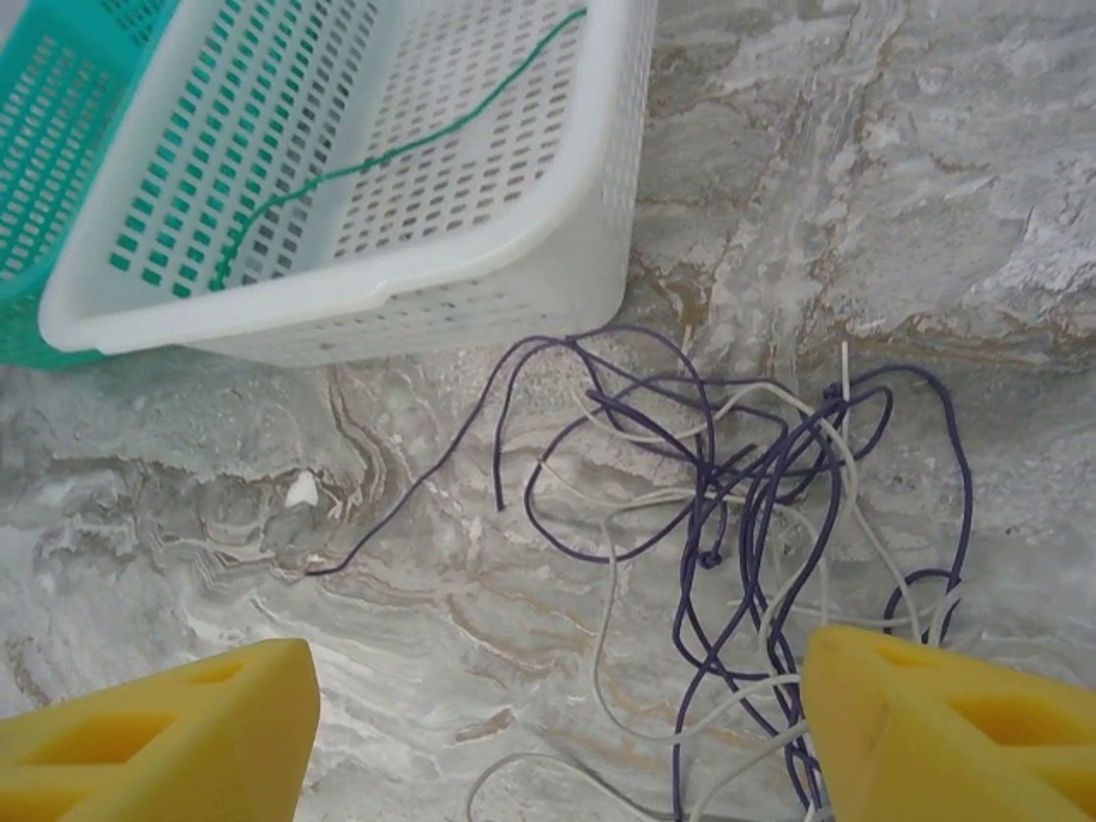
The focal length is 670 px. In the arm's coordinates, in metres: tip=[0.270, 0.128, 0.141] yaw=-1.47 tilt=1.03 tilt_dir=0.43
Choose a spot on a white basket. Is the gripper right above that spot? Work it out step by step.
White basket: pixel (488, 235)
Going straight down, the gripper lands at: (762, 718)
Gap right in the image ≈ -0.026 m
Gap up in the image ≈ 0.105 m
Image right, in the arm's axes = (cos(yaw), sin(yaw)) = (cos(-1.47), sin(-1.47)) = (0.101, -0.995)
Image up, in the arm's axes = (-sin(yaw), cos(yaw)) = (0.995, 0.101)
Move = gap right * image right + gap up * image up = -0.026 * (0.101, -0.995) + 0.105 * (0.995, 0.101) = (0.102, 0.036) m
Target = tip + move = (0.270, 0.128) + (0.102, 0.036) = (0.372, 0.164) m
Distance to move = sqrt(0.102^2 + 0.036^2) = 0.108 m
Lined up (within 0.02 m)? 0.108 >= 0.02, so no
